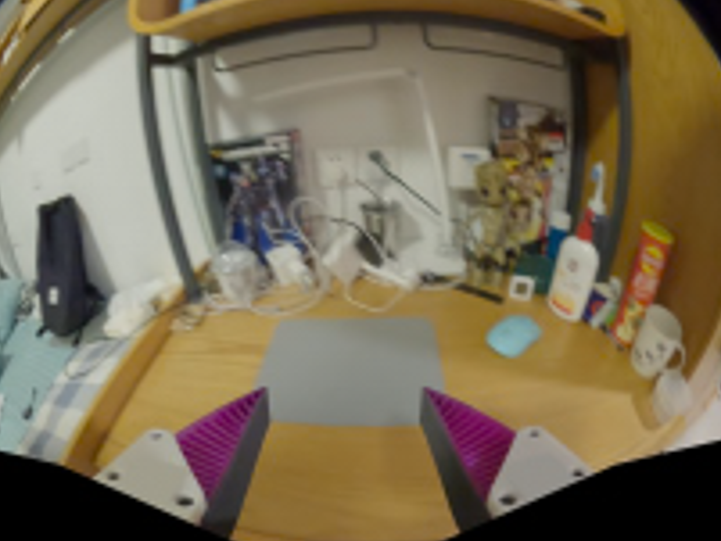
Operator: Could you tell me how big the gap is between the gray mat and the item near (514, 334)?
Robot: 8 centimeters
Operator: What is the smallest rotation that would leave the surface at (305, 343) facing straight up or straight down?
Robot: 1 deg
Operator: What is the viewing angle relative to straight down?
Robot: 60 deg
